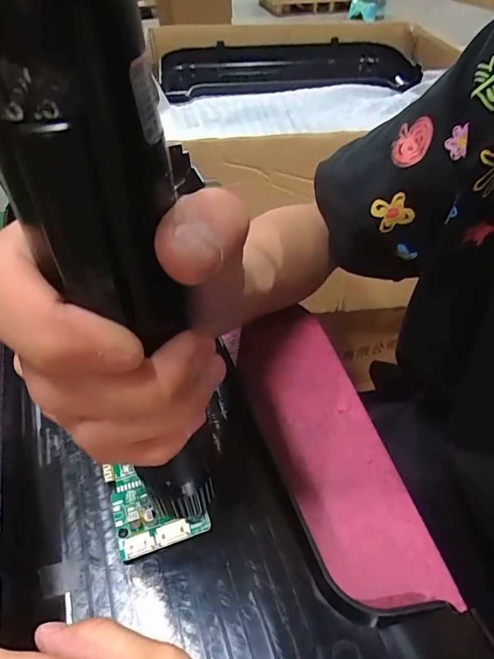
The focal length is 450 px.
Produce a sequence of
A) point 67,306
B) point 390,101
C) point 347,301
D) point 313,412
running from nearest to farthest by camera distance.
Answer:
point 67,306
point 313,412
point 347,301
point 390,101

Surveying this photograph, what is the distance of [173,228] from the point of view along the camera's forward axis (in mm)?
108

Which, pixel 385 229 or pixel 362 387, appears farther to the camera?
pixel 362 387

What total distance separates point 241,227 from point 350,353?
776 mm

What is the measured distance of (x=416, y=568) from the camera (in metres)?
0.226

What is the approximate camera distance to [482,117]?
26.6 centimetres

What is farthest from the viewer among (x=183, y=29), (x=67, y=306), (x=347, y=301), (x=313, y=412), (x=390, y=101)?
(x=183, y=29)

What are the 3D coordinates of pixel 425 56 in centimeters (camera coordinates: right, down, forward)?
(33.5, -51.2, 83.9)

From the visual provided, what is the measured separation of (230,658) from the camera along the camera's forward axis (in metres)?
0.201

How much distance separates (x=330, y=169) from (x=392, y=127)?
5.4 centimetres

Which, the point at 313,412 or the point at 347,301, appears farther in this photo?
the point at 347,301

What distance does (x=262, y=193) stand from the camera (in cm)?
58.0

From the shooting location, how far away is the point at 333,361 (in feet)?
1.058

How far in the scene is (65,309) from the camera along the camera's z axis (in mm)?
105

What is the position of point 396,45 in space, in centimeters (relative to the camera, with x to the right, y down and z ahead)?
(29.9, -57.0, 90.0)

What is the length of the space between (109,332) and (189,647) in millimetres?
172

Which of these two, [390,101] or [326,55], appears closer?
[390,101]

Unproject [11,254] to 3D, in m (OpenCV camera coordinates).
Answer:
(-0.058, -0.019, 0.111)

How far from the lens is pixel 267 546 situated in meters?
0.235

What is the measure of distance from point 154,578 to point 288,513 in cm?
7.7

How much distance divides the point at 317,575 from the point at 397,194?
238 mm

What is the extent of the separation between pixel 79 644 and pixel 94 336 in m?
0.124

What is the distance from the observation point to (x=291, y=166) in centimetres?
55.2
